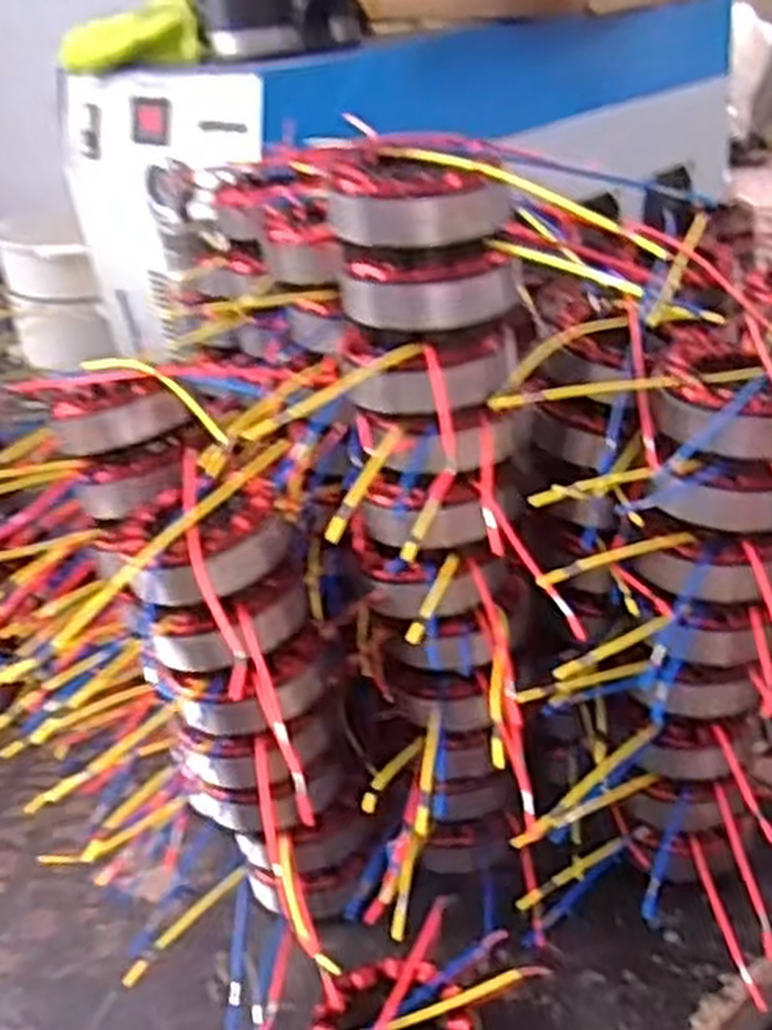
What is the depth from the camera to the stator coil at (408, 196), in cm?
49.1
